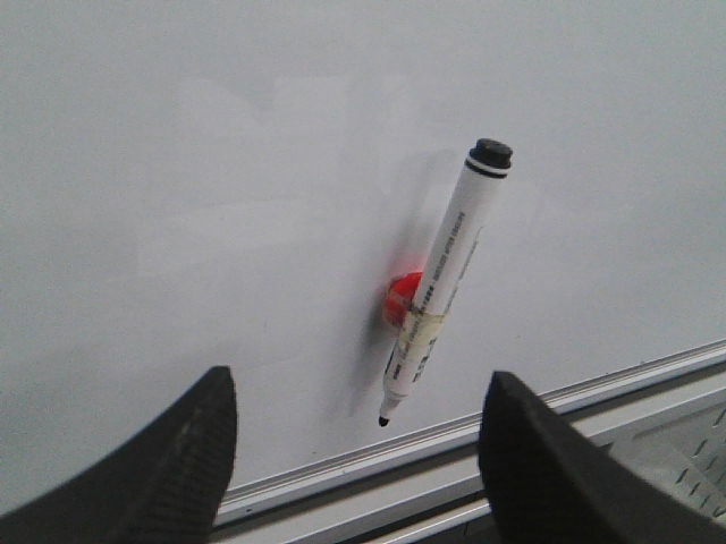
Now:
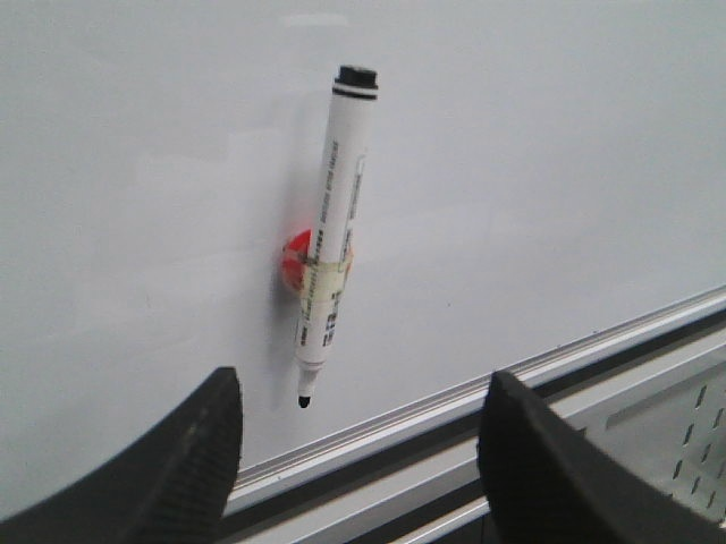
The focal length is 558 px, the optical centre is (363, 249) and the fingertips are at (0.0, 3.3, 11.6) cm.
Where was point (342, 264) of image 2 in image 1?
[444, 316]
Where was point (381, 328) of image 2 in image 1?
[455, 356]
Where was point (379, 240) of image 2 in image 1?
[470, 283]
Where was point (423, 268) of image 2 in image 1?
[504, 306]
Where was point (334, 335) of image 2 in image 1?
[422, 372]
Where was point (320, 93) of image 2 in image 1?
[450, 152]
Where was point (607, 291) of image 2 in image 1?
[661, 329]
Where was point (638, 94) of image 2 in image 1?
out of view
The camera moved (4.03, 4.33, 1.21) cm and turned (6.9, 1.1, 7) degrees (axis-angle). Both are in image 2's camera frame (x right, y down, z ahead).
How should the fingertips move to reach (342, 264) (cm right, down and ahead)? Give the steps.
Same point in image 1: (444, 316)
Lens distortion: small
Corrected for the turn = (444, 316) rotated by (-6.9, -1.1, -7) degrees = (447, 375)
Parallax in y = 375 - 264 = 111 px
Pixels from centre = 375 - 249 = 126 px
Depth = (focal length · move down - pixels from centre · move ahead) / parallax = (558 · 4.33 - 126 · 1.21) / 111 = (2416.14 - 152.46) / 111 = 2263.68 / 111 = 20.4 cm
Right of the camera = (x - centre x) · depth / focal length = (342 - 363) · 20.4 / 558 = -0.8 cm
Down from the camera = (y - centre y) · depth / focal length = (264 - 249) · 20.4 / 558 = 0.5 cm
From the fingertips = (right, down, depth) - fingertips = (-0.8, 0.5, 20.4) - (0.0, 3.3, 11.6) = (-0.8, -2.8, 8.8) cm
Between the fingers? no
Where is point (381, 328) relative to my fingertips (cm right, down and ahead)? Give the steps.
Same point in image 1: (455, 356)
Lens distortion: small
Corrected for the turn = (455, 356) rotated by (-6.9, -1.1, -7) degrees = (463, 415)
Parallax in y = 415 - 328 = 87 px
Pixels from centre = 415 - 249 = 166 px
Depth = (focal length · move down - pixels from centre · move ahead) / parallax = (558 · 4.33 - 166 · 1.21) / 87 = (2416.14 - 200.86) / 87 = 2215.28 / 87 = 25.5 cm
Right of the camera = (x - centre x) · depth / focal length = (381 - 363) · 25.5 / 558 = 0.8 cm
Down from the camera = (y - centre y) · depth / focal length = (328 - 249) · 25.5 / 558 = 3.6 cm
From the fingertips = (right, down, depth) - fingertips = (0.8, 3.6, 25.5) - (0.0, 3.3, 11.6) = (0.8, 0.3, 13.9) cm
Between the fingers? no
